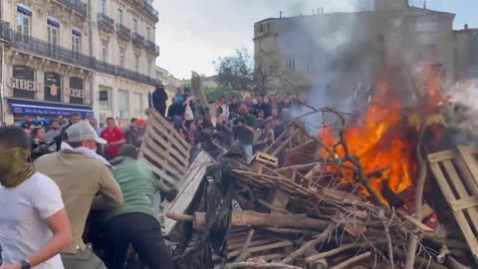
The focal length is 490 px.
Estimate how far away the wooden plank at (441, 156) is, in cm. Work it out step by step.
Endpoints: (427, 158), (456, 153)
True span: about 36.0 cm
Span in the image = sqrt((456 - 427)^2 + (158 - 153)^2) = 29 px
Distance = focal length * true span / span in the image = 490 * 36.0 / 29 = 608.3 cm
